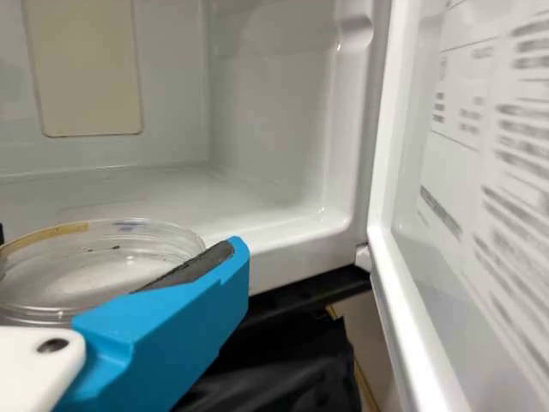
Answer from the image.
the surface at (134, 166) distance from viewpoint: 42.9 centimetres
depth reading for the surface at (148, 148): 43.2 centimetres
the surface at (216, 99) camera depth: 42.7 centimetres
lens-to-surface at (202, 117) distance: 44.7 centimetres
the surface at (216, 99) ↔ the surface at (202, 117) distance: 3.1 centimetres
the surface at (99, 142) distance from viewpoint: 40.6 centimetres
